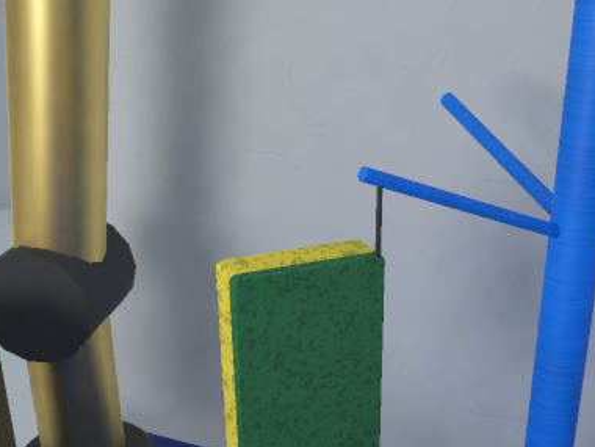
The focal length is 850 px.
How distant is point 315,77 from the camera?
0.613 m

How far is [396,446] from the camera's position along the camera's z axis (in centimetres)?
67.5

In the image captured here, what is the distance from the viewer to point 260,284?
13.30 inches

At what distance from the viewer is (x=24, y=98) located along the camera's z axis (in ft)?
1.693

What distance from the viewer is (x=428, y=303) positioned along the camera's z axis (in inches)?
24.59

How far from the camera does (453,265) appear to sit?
1.991 feet

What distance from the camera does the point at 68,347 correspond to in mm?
551

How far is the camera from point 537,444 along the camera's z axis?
1.396 ft

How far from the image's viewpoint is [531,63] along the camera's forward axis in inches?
21.37
